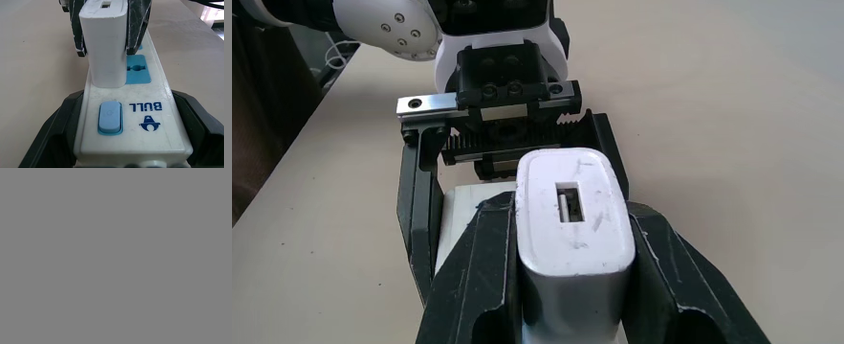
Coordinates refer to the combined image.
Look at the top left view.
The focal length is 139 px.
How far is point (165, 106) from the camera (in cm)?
7.9
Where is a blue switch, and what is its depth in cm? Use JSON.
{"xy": [110, 117], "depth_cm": 7.3}
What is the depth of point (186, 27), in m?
0.22
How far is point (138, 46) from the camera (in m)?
0.07
